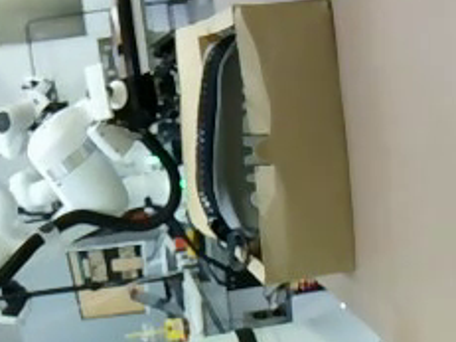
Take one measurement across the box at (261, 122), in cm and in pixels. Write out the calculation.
True size ≈ 23.3 cm
Opposite edges: (250, 7), (278, 280)
Size in the image = √((278 − 250)² + (280 − 7)²) = 274 px
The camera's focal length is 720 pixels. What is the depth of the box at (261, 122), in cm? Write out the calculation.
Depth = focal length × true size / size in the image = 720 × 23.3 / 274 = 61.2 cm
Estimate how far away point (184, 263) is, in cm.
272.9
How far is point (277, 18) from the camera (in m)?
0.57
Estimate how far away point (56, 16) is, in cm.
564.5
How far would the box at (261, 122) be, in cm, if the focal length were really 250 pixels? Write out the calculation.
Depth = focal length × true size / size in the image = 250 × 23.3 / 274 = 21.3 cm
